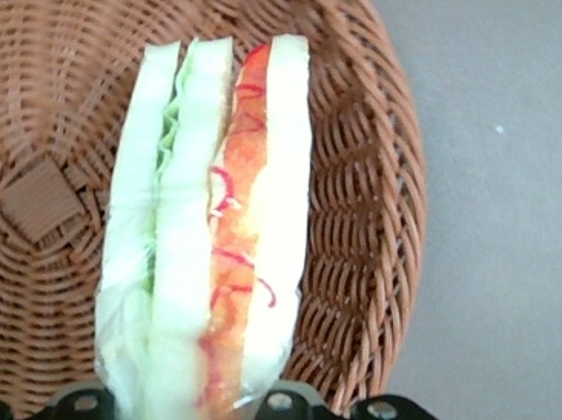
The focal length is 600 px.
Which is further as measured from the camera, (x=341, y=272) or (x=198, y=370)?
(x=341, y=272)

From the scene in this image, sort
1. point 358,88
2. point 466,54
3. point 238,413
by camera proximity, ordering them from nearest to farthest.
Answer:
point 238,413 < point 358,88 < point 466,54

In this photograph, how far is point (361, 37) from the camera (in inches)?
8.17

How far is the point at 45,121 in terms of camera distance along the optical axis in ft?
0.779

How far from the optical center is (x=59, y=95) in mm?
237

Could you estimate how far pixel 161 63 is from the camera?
0.165 m

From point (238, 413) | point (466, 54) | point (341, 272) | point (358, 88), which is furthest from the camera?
point (466, 54)

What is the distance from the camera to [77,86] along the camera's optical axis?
0.237 meters

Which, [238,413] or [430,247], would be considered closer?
[238,413]

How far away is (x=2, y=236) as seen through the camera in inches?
9.52

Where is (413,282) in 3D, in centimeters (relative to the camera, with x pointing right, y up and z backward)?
(4.6, -2.5, -21.6)

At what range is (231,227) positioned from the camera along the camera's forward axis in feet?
0.434

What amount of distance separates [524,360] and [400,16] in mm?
166

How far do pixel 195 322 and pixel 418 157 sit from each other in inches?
4.68

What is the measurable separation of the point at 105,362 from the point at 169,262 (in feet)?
0.078

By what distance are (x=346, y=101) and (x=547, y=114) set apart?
110 millimetres

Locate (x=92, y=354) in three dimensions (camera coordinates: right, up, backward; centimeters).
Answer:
(-7.9, -6.1, -24.9)

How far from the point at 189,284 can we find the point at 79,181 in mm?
136

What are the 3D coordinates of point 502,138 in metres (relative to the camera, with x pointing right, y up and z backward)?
(0.099, 0.032, -0.273)

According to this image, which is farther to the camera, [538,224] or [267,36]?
[538,224]

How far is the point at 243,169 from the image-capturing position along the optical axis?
0.140 metres

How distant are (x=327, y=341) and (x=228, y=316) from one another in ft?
0.376

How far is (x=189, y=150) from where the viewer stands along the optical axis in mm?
144
